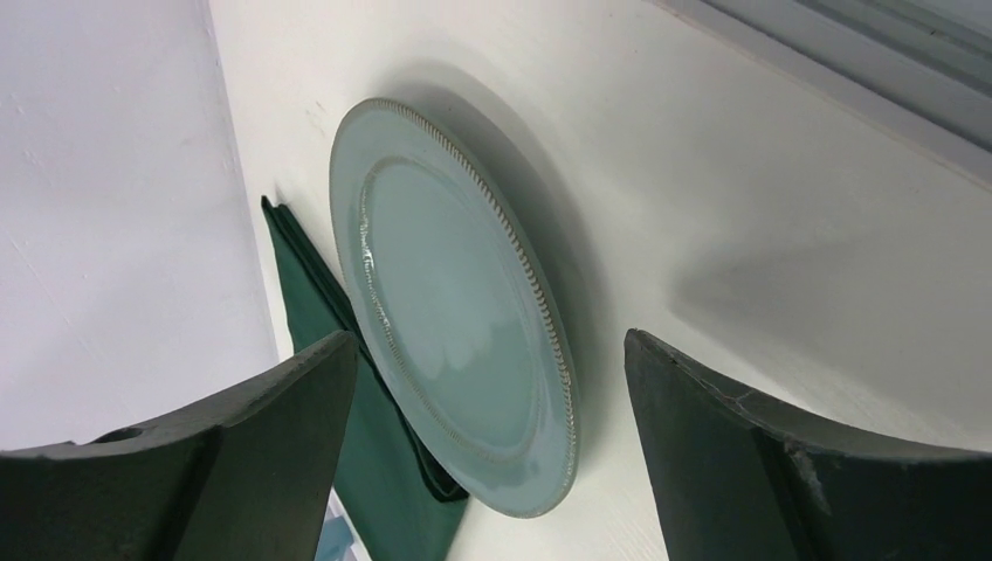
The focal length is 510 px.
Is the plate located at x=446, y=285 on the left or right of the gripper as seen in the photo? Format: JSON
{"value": "left"}

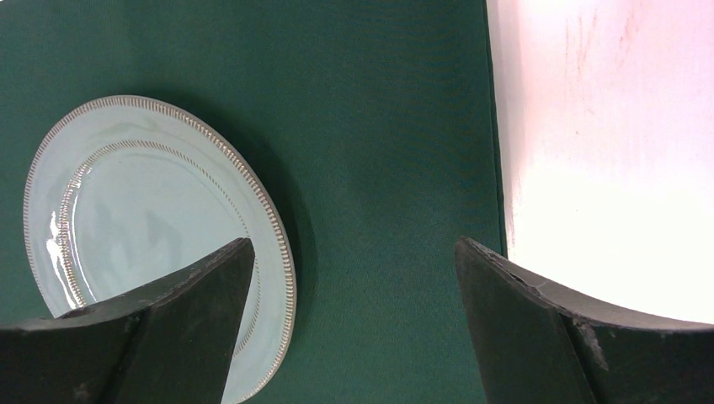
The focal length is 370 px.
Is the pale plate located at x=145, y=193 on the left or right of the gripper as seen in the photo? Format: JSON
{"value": "left"}

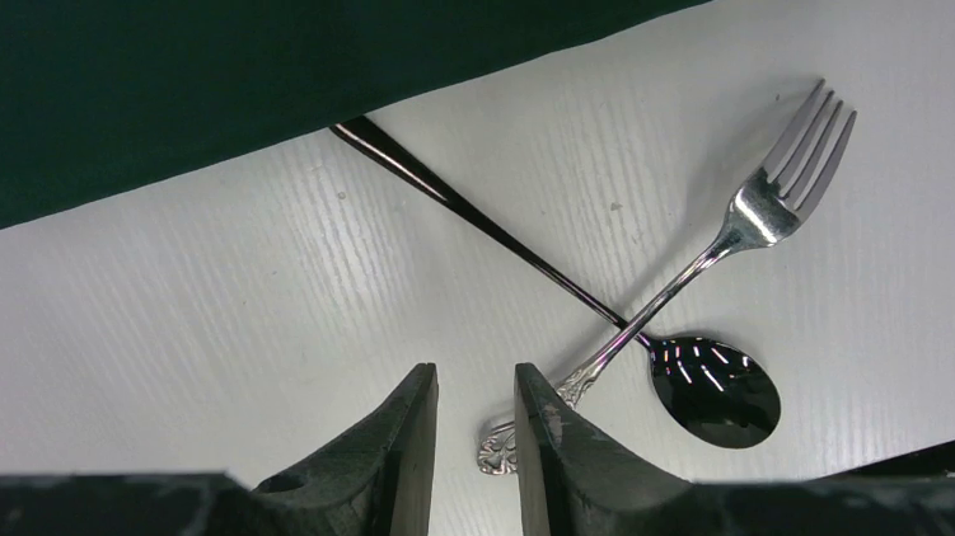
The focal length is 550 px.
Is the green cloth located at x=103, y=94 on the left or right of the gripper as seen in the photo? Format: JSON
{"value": "left"}

